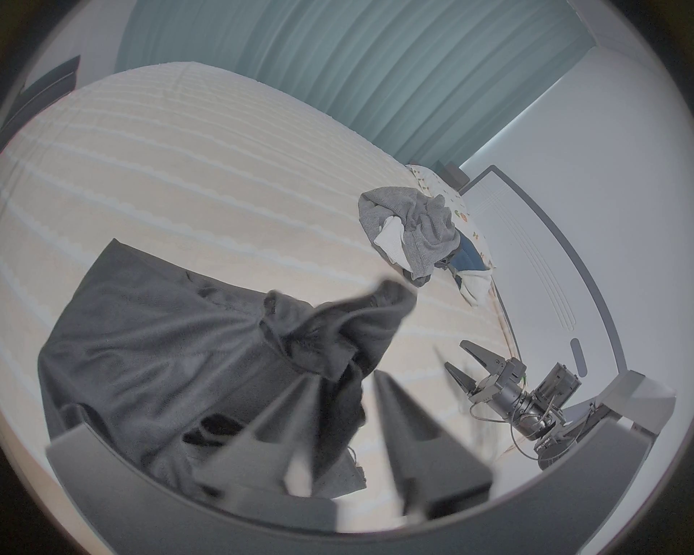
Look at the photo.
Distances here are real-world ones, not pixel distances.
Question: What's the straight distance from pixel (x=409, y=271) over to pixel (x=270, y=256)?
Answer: 27.3 cm

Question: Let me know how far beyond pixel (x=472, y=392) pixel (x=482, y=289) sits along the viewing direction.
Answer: 23.0 cm

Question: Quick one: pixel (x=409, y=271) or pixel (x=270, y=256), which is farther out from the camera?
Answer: pixel (x=409, y=271)

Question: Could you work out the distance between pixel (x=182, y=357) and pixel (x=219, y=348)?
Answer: 3.3 cm

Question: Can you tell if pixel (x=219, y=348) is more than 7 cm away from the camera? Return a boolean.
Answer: true

